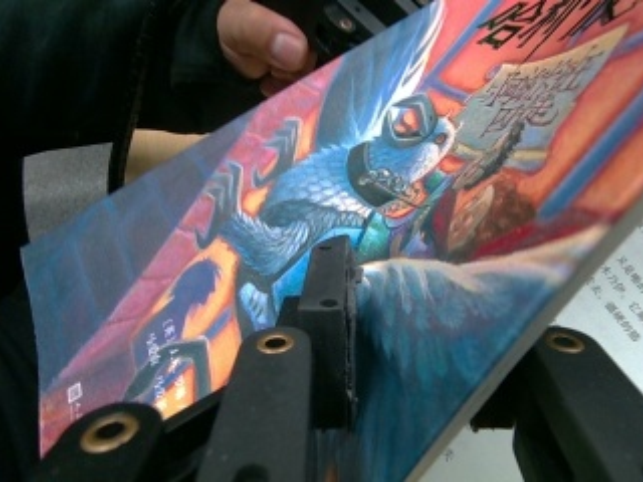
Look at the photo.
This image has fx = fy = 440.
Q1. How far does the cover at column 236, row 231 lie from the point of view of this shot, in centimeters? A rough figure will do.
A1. 14

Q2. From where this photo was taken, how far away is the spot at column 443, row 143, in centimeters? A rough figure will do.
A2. 9

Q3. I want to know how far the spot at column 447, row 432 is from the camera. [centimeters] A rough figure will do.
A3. 7

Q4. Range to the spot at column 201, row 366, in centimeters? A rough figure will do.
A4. 11

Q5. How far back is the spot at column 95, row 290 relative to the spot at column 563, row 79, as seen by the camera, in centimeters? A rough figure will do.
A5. 8

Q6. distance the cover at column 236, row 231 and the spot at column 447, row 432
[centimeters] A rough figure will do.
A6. 9

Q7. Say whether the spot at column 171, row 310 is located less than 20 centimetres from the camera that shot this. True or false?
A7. true

